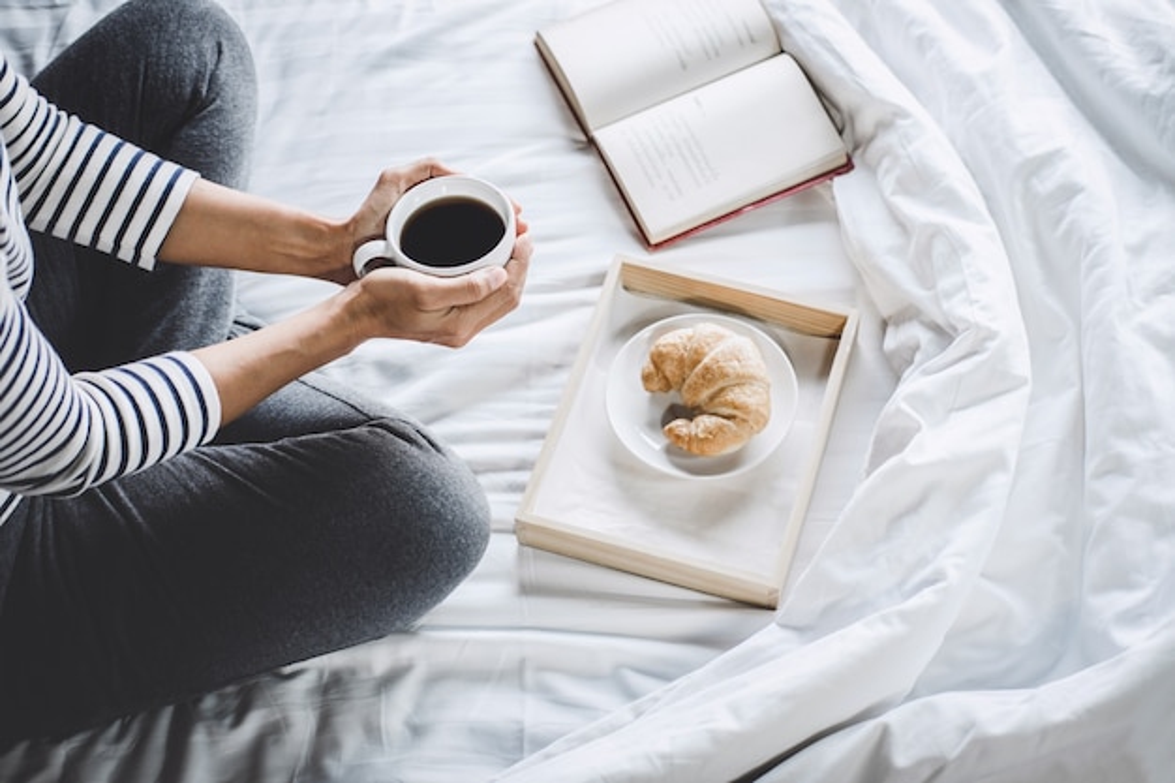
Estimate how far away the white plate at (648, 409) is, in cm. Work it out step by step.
Edge pixels: (605, 396), (798, 396)
Real size ≈ 16.9 cm
Apparent size = 798 - 605 = 193 px
Focal length ≈ 1170 px
Distance from the camera = focal length · real size / apparent size = 1170 · 16.9 / 193 = 102.5 cm
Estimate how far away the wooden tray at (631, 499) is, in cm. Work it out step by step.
Edge pixels: (723, 280), (644, 577)
Real size ≈ 26.2 cm
Apparent size = √((723 - 644)² + (577 - 280)²) = 307 px
Distance from the camera = focal length · real size / apparent size = 1170 · 26.2 / 307 = 99.9 cm
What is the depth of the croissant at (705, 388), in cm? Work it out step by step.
Edge pixels: (704, 321), (703, 457)
Real size ≈ 11.3 cm
Apparent size = √((704 - 703)² + (457 - 321)²) = 136 px
Distance from the camera = focal length · real size / apparent size = 1170 · 11.3 / 136 = 97.2 cm
